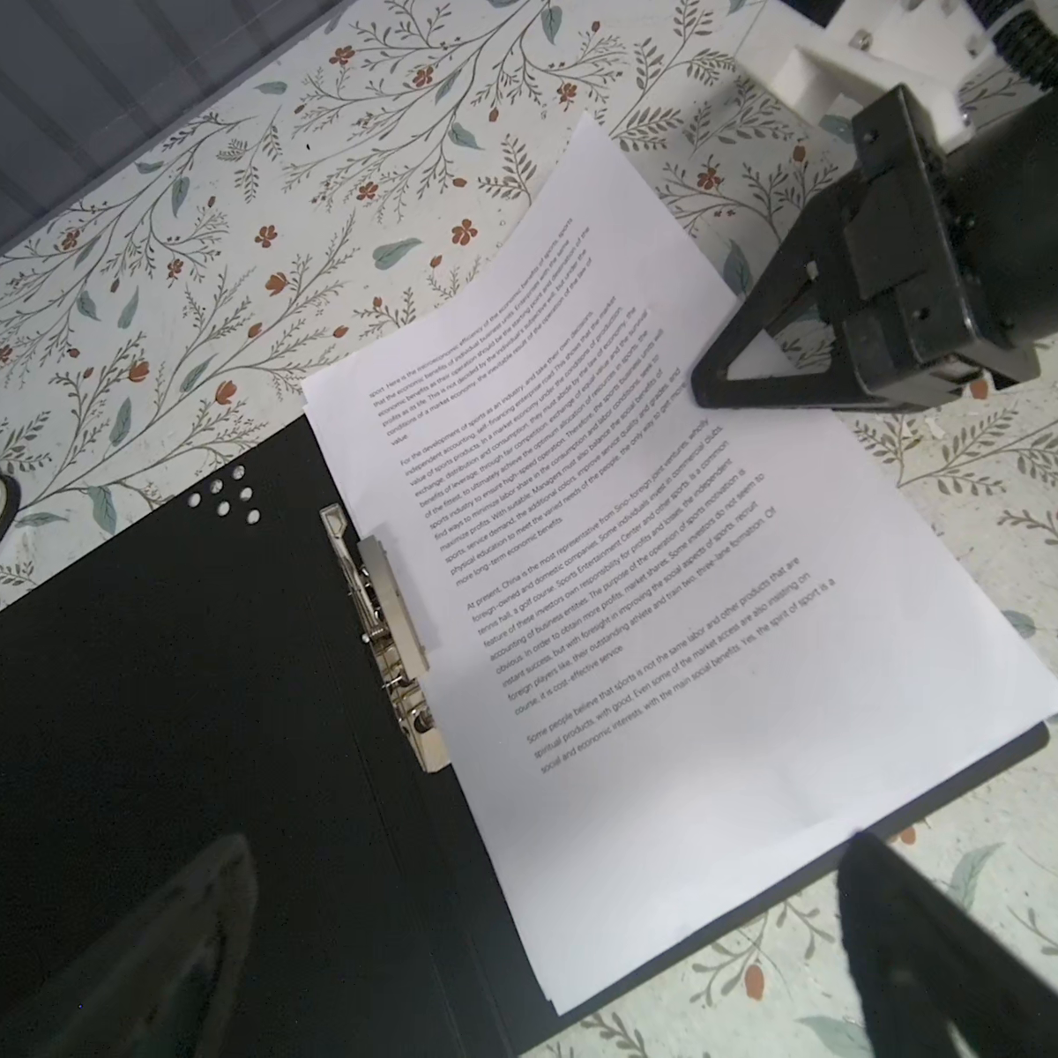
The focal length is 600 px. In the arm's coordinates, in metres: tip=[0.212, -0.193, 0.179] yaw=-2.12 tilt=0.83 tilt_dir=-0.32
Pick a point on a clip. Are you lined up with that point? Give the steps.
Clip: at (398, 631)
Where the gripper would land if lowered straight down: (630, 798)
Offset right in the picture ≈ -0.100 m
Offset up in the picture ≈ 0.066 m
Picture right, in the arm's axes = (cos(yaw), sin(yaw)) = (cos(-2.12), sin(-2.12)) = (-0.522, -0.853)
Picture up, in the arm's axes = (-sin(yaw), cos(yaw)) = (0.853, -0.522)
Move = offset right · picture right + offset up · picture up = -0.100 · (-0.522, -0.853) + 0.066 · (0.853, -0.522) = (0.108, 0.051) m
New position = tip + move = (0.212, -0.193) + (0.108, 0.051) = (0.320, -0.142) m
Length of the move = √(0.108² + 0.051²) = 0.119 m
Lined up (within 0.02 m)? 0.119 ≥ 0.02, so no
